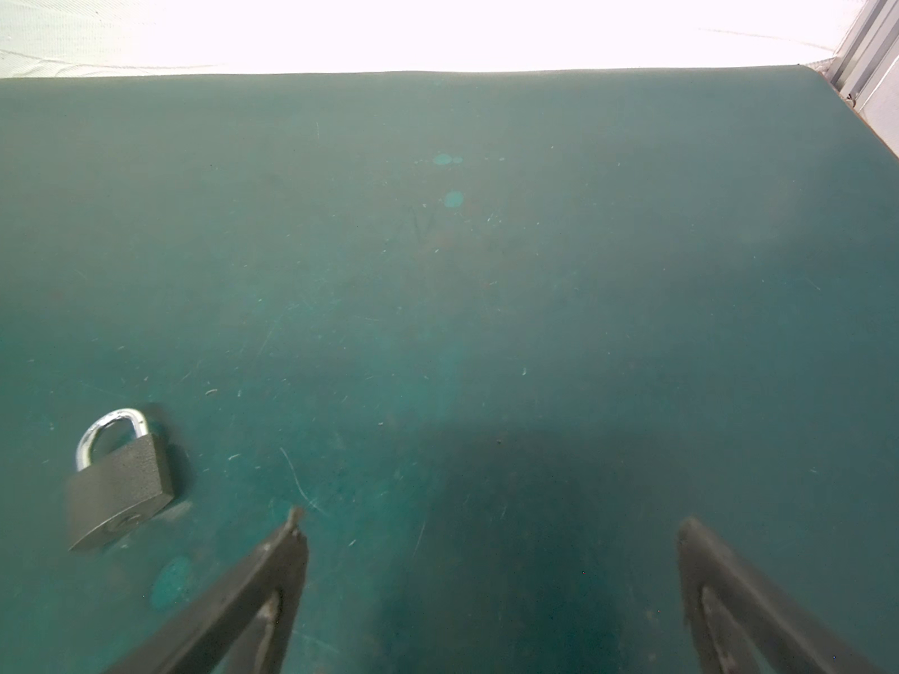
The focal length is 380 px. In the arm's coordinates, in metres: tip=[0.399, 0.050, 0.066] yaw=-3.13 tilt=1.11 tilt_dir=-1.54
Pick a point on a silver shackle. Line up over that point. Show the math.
Silver shackle: pixel (132, 415)
Going straight down, the gripper lands at: (493, 568)
Gap right in the picture ≈ -0.155 m
Gap up in the picture ≈ 0.054 m
Picture right, in the arm's axes = (cos(yaw), sin(yaw)) = (cos(-3.13), sin(-3.13)) = (-1.000, -0.012)
Picture up, in the arm's axes = (-sin(yaw), cos(yaw)) = (0.012, -1.000)
Move = gap right × picture right + gap up × picture up = -0.155 × (-1.000, -0.012) + 0.054 × (0.012, -1.000) = (0.156, -0.052) m
New position = tip + move = (0.399, 0.050) + (0.156, -0.052) = (0.555, -0.002) m
Length of the move = √(0.156² + (-0.052)²) = 0.164 m
Lined up before the move (within 0.02 m)? 0.164 ≥ 0.02, so no
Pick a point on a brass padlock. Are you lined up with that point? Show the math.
Brass padlock: pixel (118, 490)
Going straight down, the gripper lands at: (493, 568)
Gap right in the picture ≈ -0.142 m
Gap up in the picture ≈ 0.025 m
Picture right, in the arm's axes = (cos(yaw), sin(yaw)) = (cos(-3.13), sin(-3.13)) = (-1.000, -0.012)
Picture up, in the arm's axes = (-sin(yaw), cos(yaw)) = (0.012, -1.000)
Move = gap right × picture right + gap up × picture up = -0.142 × (-1.000, -0.012) + 0.025 × (0.012, -1.000) = (0.142, -0.023) m
New position = tip + move = (0.399, 0.050) + (0.142, -0.023) = (0.541, 0.027) m
Length of the move = √(0.142² + (-0.023)²) = 0.144 m
Lined up (within 0.02 m)? 0.144 ≥ 0.02, so no
